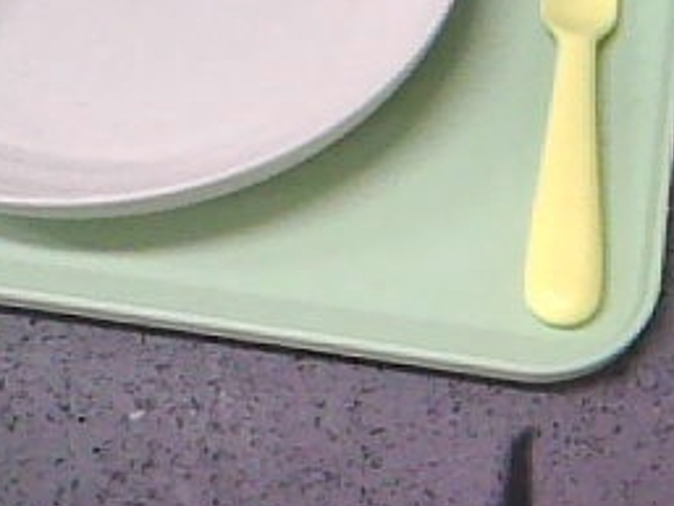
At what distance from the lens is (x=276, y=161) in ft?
1.186

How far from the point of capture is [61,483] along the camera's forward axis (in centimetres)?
34.6

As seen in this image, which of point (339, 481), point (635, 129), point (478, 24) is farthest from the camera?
point (478, 24)

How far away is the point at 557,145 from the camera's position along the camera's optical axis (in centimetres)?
38.3

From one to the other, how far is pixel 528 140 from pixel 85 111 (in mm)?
138

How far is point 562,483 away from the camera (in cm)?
33.3

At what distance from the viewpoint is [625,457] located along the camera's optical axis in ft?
1.102

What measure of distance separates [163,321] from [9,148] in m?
0.084

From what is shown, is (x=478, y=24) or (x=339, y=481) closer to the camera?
(x=339, y=481)

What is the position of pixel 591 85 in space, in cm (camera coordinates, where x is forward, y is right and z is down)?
(39.7, 7.9, -5.2)

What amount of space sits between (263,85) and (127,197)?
77 millimetres

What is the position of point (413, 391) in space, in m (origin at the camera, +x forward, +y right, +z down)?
(0.352, 0.021, 0.038)

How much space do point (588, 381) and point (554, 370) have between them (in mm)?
17

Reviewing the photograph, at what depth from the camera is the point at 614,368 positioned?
1.151 ft

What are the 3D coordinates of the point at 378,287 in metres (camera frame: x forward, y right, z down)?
(0.370, 0.012, 0.010)

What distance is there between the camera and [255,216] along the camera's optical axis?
0.387m

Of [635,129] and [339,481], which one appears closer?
[339,481]

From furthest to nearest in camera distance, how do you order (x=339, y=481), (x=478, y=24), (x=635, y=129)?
(x=478, y=24) > (x=635, y=129) > (x=339, y=481)

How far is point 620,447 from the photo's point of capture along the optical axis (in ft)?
1.107

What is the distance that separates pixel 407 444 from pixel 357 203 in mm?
80

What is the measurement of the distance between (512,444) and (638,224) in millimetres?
83

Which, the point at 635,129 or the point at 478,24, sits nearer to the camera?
the point at 635,129

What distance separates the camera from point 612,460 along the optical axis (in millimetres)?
336
